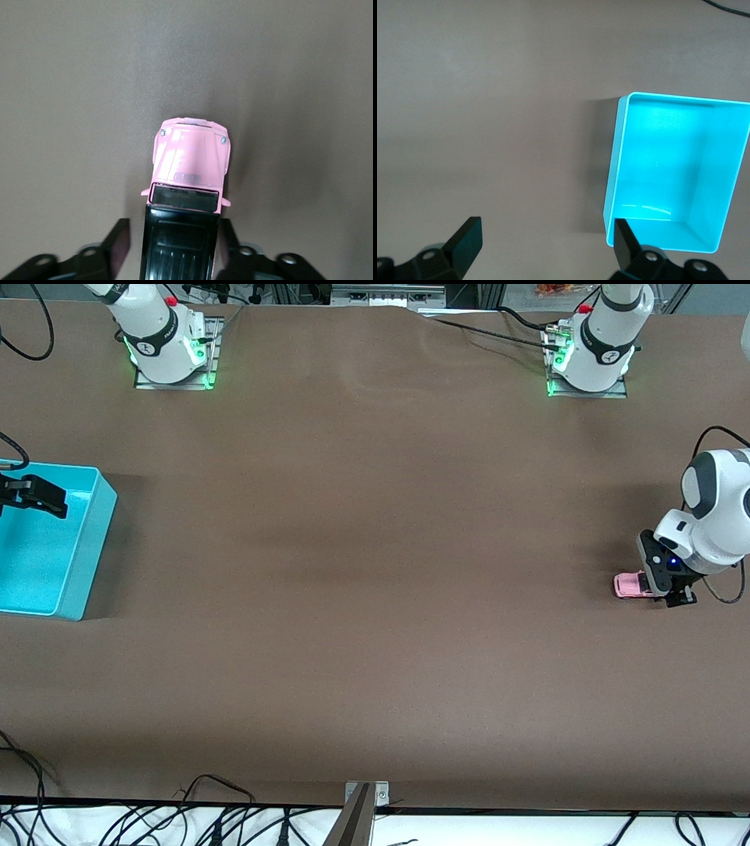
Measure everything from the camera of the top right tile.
How far does the hand need to go straight ahead to be even with the cyan bin seen at (617, 158)? Round it.
0.28 m

Does the end effector need a leftward or rightward shift to align with the cyan bin seen at (617, 158)?
right

